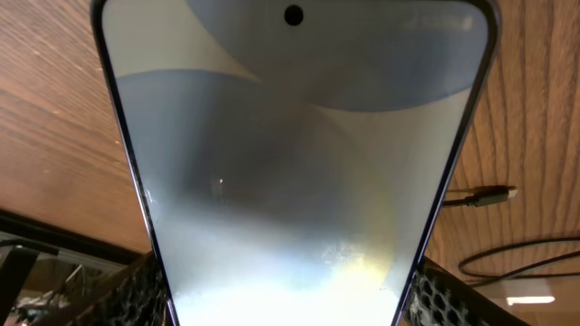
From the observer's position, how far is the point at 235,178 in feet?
0.245

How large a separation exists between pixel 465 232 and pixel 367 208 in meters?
0.250

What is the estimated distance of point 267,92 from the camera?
0.065 m

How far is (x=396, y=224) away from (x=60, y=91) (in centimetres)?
16.3

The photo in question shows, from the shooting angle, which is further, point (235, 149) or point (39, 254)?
point (39, 254)

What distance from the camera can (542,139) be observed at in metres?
0.157

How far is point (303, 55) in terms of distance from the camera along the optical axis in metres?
0.061

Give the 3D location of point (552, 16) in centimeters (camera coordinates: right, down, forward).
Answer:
(9.1, -5.1, 10.2)

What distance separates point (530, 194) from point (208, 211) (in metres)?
0.232

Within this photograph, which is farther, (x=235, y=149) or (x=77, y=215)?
(x=77, y=215)

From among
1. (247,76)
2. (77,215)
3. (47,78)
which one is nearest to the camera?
(247,76)

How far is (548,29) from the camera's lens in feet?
0.346

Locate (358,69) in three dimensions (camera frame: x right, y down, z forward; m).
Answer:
(0.014, -0.019, 0.061)

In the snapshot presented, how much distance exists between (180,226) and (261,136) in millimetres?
36

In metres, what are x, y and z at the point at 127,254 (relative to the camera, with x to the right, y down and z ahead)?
(-0.214, 0.120, 0.391)

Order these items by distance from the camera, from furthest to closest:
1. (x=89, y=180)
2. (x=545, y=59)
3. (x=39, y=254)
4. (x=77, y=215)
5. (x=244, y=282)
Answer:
1. (x=39, y=254)
2. (x=77, y=215)
3. (x=89, y=180)
4. (x=545, y=59)
5. (x=244, y=282)

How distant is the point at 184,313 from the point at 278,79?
8.2 cm

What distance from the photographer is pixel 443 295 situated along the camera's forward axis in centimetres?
7.2

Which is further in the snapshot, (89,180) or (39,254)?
(39,254)

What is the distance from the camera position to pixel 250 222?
8.1 cm

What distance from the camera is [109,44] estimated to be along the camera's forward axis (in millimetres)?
61

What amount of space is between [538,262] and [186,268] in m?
0.422

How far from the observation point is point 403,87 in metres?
0.062
